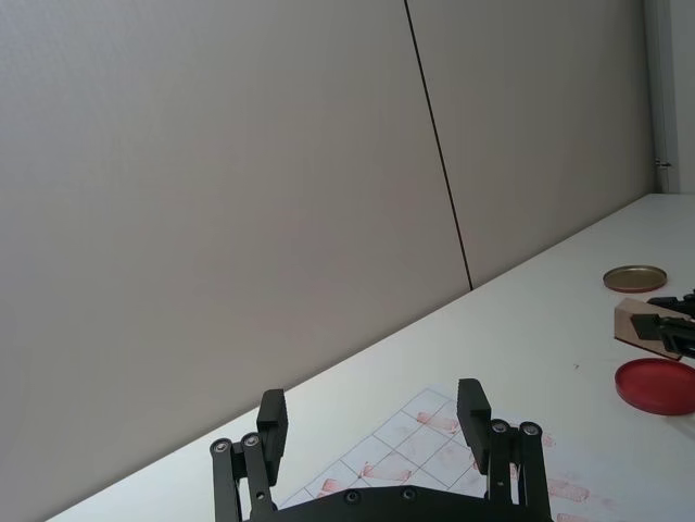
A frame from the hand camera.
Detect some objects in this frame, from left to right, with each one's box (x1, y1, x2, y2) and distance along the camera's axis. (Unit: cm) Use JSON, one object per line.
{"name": "white grid paper", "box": [280, 388, 667, 522], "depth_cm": 35.6}
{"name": "gold metal lid", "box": [603, 265, 667, 293], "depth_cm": 51.3}
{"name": "red lid", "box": [615, 359, 695, 415], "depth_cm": 34.4}

